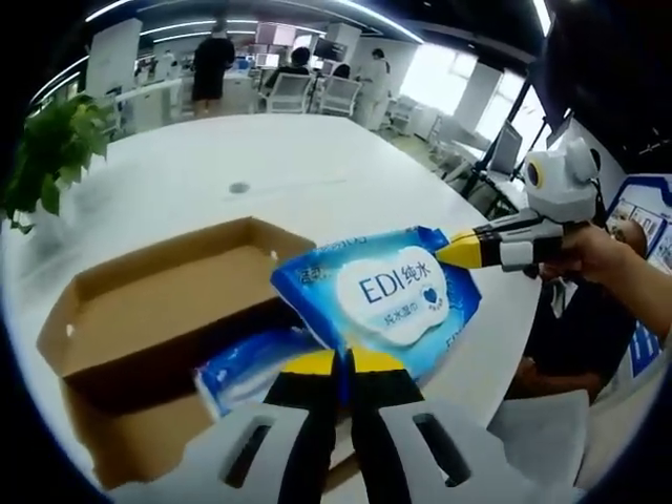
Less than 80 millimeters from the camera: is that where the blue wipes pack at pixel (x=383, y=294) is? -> nope
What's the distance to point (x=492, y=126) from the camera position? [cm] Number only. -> 321.8
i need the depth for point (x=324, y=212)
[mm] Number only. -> 419
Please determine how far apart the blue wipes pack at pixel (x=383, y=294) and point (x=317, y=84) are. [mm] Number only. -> 3502
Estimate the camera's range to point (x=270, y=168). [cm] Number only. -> 47.9
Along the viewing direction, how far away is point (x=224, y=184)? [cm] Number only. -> 39.6
